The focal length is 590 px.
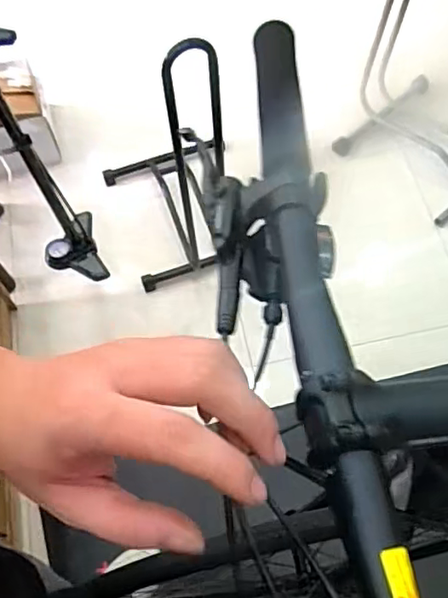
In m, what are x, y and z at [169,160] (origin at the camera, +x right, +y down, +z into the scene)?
(-0.170, -0.419, 1.854)

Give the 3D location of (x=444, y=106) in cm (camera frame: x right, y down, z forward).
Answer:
(73.4, -63.4, 204.9)

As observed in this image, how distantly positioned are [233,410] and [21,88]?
180.1cm

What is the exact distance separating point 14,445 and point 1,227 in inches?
73.78

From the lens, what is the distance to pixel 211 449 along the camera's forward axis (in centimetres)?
21.3

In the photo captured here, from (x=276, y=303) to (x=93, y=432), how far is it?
18.3 centimetres

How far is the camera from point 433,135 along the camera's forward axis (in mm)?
1814

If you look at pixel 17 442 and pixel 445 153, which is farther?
pixel 445 153

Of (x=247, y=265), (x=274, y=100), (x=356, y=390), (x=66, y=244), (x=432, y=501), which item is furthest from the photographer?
(x=66, y=244)

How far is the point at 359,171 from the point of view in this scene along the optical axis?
1.815 metres

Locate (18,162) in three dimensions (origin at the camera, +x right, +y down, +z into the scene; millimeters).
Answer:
(-602, -394, 1760)

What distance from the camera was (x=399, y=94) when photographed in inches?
86.48

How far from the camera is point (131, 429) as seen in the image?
214 mm

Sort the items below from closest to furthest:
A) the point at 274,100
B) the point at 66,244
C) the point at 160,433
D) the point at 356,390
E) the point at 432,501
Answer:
the point at 160,433 < the point at 356,390 < the point at 432,501 < the point at 274,100 < the point at 66,244

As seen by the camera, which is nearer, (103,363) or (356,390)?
(103,363)

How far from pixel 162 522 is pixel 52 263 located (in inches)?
62.95

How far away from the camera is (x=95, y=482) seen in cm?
24.9

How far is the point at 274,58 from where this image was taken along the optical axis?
474 millimetres

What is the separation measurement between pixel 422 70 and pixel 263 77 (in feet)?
6.283

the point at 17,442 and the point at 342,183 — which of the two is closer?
the point at 17,442

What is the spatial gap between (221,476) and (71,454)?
0.202 ft

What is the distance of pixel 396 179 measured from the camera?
70.79 inches

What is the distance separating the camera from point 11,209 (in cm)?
192.3
